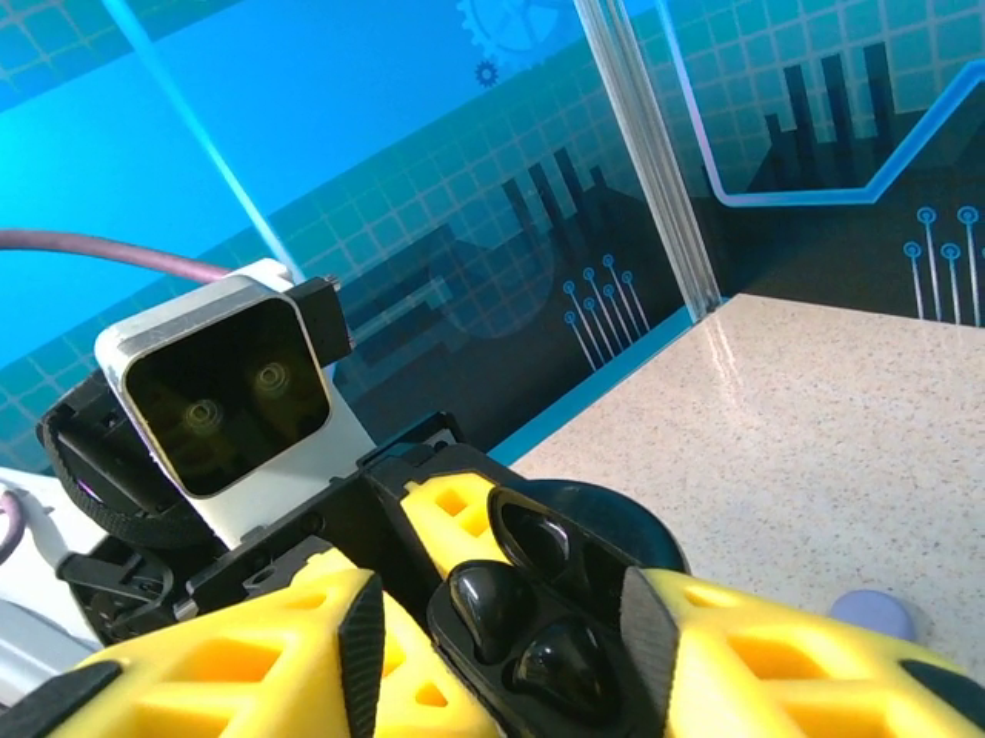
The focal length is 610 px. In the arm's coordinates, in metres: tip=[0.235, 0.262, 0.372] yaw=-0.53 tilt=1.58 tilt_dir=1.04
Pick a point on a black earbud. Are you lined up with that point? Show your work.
Black earbud: pixel (494, 603)
Where the gripper would land if lowered straight down: (534, 646)
Error right in the picture: about -0.005 m
Error up in the picture: about 0.007 m
Picture right, in the arm's axes = (cos(yaw), sin(yaw)) = (cos(-0.53), sin(-0.53)) = (0.863, -0.506)
Picture up, in the arm's axes = (-sin(yaw), cos(yaw)) = (0.506, 0.863)
Move = error right * picture right + error up * picture up = -0.005 * (0.863, -0.506) + 0.007 * (0.506, 0.863) = (-0.001, 0.009) m
Goal = tip + move = (0.235, 0.262) + (-0.001, 0.009) = (0.234, 0.271) m
Length of the move = sqrt((-0.001)^2 + 0.009^2) = 0.009 m
Lined up (within 0.02 m)? 0.009 < 0.02, so yes
